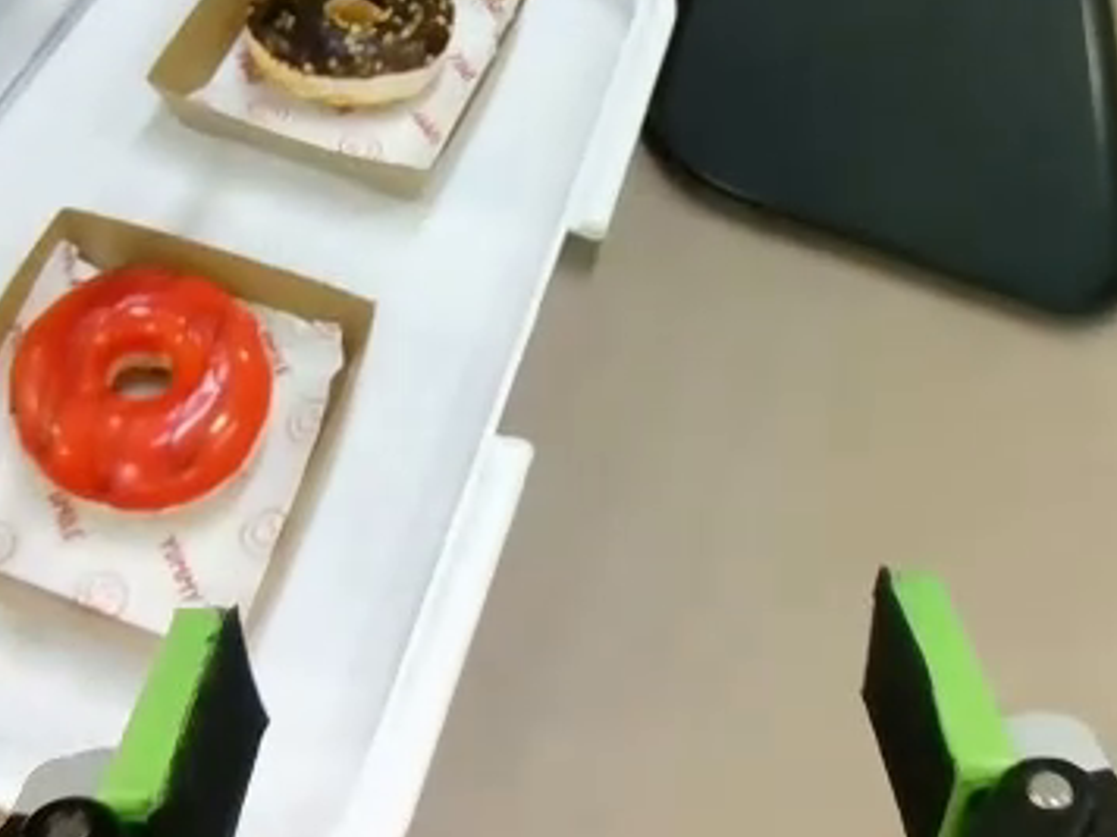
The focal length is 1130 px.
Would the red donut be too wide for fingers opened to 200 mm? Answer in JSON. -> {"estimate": false}
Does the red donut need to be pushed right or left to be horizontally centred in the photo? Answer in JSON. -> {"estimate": "right"}
